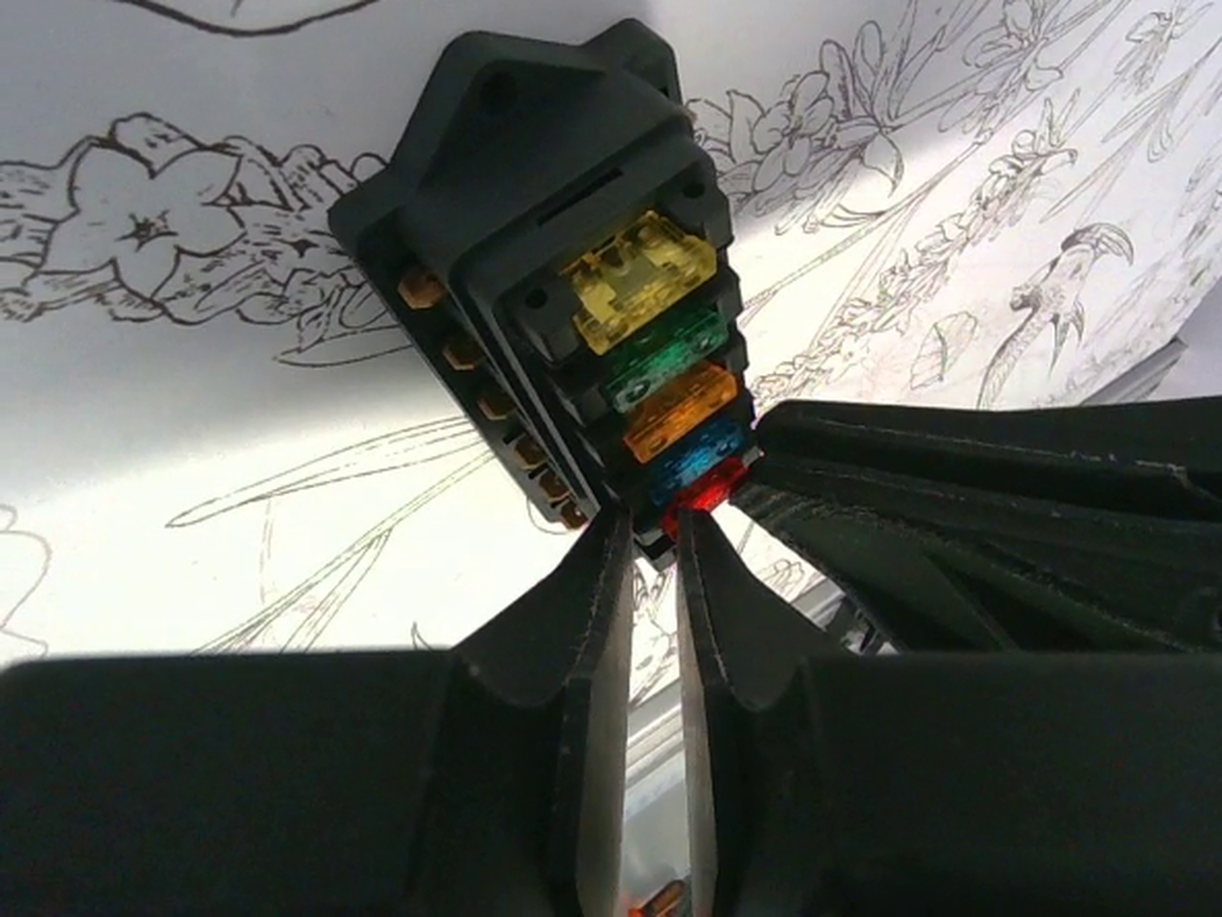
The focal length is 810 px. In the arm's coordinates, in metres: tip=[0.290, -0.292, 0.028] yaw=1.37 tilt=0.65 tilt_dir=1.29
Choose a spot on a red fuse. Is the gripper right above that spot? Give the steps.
Red fuse: pixel (709, 492)
Where the gripper would land: (627, 521)
Error right in the image ≈ 0.013 m
Error up in the image ≈ 0.007 m
Image right, in the arm's axes = (cos(yaw), sin(yaw)) = (cos(1.37), sin(1.37)) = (0.199, 0.980)
Image up, in the arm's axes = (-sin(yaw), cos(yaw)) = (-0.980, 0.199)
Move = error right × image right + error up × image up = 0.013 × (0.199, 0.980) + 0.007 × (-0.980, 0.199) = (-0.004, 0.014) m
Goal = tip + move = (0.290, -0.292) + (-0.004, 0.014) = (0.286, -0.278) m
Distance to move = √((-0.004)² + 0.014²) = 0.015 m
Lined up (within 0.02 m)? 0.015 < 0.02, so yes
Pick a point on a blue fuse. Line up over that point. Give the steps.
Blue fuse: pixel (723, 436)
Where the gripper would land: (627, 521)
Error right in the image ≈ 0.017 m
Error up in the image ≈ 0.019 m
Image right, in the arm's axes = (cos(yaw), sin(yaw)) = (cos(1.37), sin(1.37)) = (0.199, 0.980)
Image up, in the arm's axes = (-sin(yaw), cos(yaw)) = (-0.980, 0.199)
Move = error right × image right + error up × image up = 0.017 × (0.199, 0.980) + 0.019 × (-0.980, 0.199) = (-0.015, 0.020) m
Goal = tip + move = (0.290, -0.292) + (-0.015, 0.020) = (0.275, -0.272) m
Distance to move = √((-0.015)² + 0.020²) = 0.025 m
Lined up to begin with (within 0.02 m)? 0.025 ≥ 0.02, so no
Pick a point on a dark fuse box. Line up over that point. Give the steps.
Dark fuse box: pixel (543, 234)
Where the gripper would land: (627, 521)
Error right in the image ≈ -0.005 m
Error up in the image ≈ 0.066 m
Image right, in the arm's axes = (cos(yaw), sin(yaw)) = (cos(1.37), sin(1.37)) = (0.199, 0.980)
Image up, in the arm's axes = (-sin(yaw), cos(yaw)) = (-0.980, 0.199)
Move = error right × image right + error up × image up = -0.005 × (0.199, 0.980) + 0.066 × (-0.980, 0.199) = (-0.066, 0.008) m
Goal = tip + move = (0.290, -0.292) + (-0.066, 0.008) = (0.224, -0.284) m
Distance to move = √((-0.066)² + 0.008²) = 0.066 m
Lined up to begin with (within 0.02 m)? 0.066 ≥ 0.02, so no
